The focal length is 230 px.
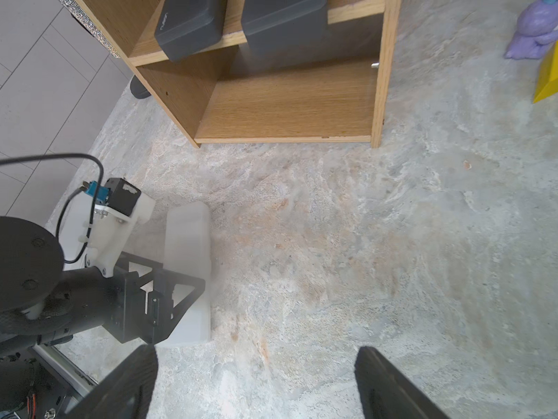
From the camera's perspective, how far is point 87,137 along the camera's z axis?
0.641 m

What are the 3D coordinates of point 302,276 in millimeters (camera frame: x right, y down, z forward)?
(28, 80, 302)

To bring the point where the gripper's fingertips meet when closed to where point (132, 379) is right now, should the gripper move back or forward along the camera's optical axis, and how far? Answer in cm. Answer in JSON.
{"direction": "back", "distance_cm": 2.4}

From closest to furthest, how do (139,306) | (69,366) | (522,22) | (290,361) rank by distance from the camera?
(139,306)
(290,361)
(522,22)
(69,366)

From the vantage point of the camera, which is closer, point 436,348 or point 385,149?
point 436,348

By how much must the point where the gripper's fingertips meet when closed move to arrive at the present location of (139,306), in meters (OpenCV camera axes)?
(-0.132, 0.037, 0.128)

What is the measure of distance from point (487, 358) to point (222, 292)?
0.937 ft

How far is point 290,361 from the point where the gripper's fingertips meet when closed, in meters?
0.206

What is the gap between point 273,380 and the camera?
26.3 cm

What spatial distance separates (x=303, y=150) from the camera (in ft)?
1.241

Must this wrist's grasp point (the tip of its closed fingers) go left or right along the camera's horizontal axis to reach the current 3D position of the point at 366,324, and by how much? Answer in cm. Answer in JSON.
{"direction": "right", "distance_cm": 10.3}

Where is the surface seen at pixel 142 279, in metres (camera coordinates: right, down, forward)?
(-0.140, 0.067, 0.225)

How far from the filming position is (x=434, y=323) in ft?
0.819

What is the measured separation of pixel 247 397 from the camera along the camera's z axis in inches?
10.32

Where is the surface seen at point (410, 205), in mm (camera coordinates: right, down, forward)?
(158, -4, 302)

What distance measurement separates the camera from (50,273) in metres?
0.149

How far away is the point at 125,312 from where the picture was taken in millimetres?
211

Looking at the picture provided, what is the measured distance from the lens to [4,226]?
0.464 ft

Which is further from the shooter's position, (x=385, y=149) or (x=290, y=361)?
(x=385, y=149)

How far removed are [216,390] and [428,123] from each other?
1.379 feet

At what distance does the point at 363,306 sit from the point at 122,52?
1.387 ft

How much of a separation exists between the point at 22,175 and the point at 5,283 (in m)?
0.633

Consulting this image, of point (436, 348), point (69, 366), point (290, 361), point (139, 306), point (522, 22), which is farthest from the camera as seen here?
point (69, 366)

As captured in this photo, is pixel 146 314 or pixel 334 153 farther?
pixel 334 153

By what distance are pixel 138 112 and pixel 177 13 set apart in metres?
0.426

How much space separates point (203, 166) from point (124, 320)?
0.283 m

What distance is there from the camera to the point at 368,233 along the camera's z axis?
302 mm
